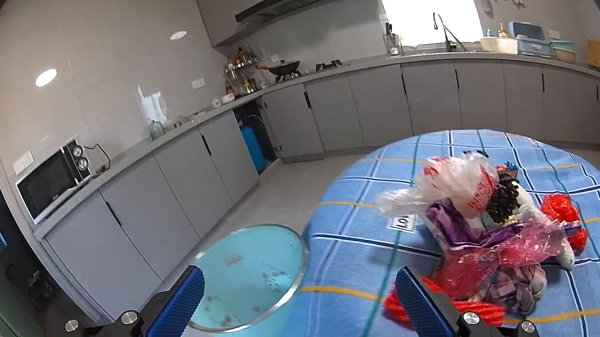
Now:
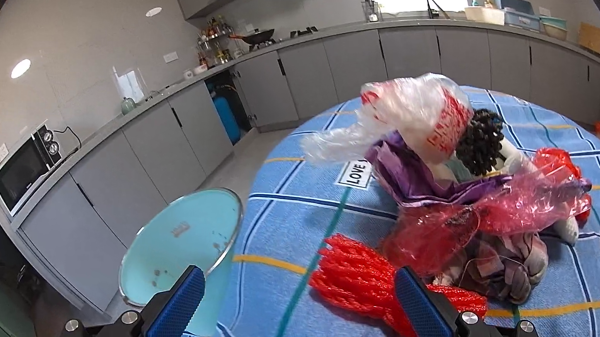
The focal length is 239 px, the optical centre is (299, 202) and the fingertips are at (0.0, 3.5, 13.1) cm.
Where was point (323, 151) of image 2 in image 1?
[392, 208]
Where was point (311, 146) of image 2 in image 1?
[384, 204]
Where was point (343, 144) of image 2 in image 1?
[408, 203]
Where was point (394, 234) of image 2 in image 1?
[439, 269]
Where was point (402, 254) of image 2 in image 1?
[447, 283]
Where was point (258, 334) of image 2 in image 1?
out of view
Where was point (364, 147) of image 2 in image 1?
[424, 206]
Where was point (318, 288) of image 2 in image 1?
[390, 309]
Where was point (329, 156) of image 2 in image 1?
[396, 211]
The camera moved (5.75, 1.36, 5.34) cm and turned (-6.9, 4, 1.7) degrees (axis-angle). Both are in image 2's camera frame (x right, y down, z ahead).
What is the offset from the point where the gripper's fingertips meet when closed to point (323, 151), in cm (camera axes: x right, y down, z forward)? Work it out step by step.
Match in image 1: (392, 208)
Lens distortion: too large to triangulate
Estimated depth: about 17.1 cm
Right of the camera = (x - centre x) * depth / focal length = (323 - 299) * 17.1 / 239 = 1.7 cm
Down from the camera = (y - centre y) * depth / focal length = (151 - 202) * 17.1 / 239 = -3.6 cm
From the fingertips = (right, down, depth) - fingertips = (1.7, -3.6, 17.1) - (0.0, 3.5, 13.1) = (1.7, -7.1, 4.0) cm
Between the fingers? no
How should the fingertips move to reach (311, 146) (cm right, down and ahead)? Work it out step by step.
Match in image 1: (384, 204)
Lens distortion: small
With the camera's turn undone = (384, 204) rotated by (6.9, -4, -1.7) degrees = (366, 173)
Shift in x = 366 - 311 = 55 px
Pixels from centre = 366 - 299 = 67 px
Depth = (focal length * move right - pixels from centre * move ahead) / shift = (239 * 5.75 - 67 * 5.34) / 55 = (1374.25 - 357.78) / 55 = 1016.47 / 55 = 18.5 cm
Right of the camera = (x - centre x) * depth / focal length = (311 - 299) * 18.5 / 239 = 0.9 cm
Down from the camera = (y - centre y) * depth / focal length = (146 - 202) * 18.5 / 239 = -4.3 cm
From the fingertips = (right, down, depth) - fingertips = (0.9, -4.3, 18.5) - (0.0, 3.5, 13.1) = (0.9, -7.8, 5.4) cm
Between the fingers? no
